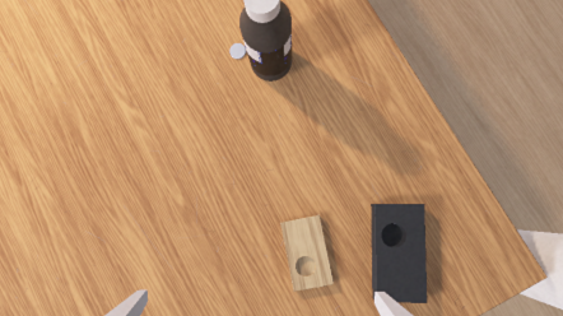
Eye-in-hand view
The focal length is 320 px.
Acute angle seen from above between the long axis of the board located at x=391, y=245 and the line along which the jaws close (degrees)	89°
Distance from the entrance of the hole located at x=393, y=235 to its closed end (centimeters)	1.4 cm
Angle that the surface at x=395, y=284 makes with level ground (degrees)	0°
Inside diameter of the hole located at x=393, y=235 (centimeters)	2.6 cm
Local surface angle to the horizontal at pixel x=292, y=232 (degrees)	0°
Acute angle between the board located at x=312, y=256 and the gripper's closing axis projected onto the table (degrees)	78°
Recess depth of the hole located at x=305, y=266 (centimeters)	0.5 cm
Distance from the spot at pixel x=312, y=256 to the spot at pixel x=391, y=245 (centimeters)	8.8 cm
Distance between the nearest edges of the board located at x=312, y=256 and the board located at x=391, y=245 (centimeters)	4.3 cm
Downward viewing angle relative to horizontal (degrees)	81°
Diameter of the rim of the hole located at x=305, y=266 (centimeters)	2.2 cm
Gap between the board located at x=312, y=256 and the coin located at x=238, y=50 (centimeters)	19.9 cm
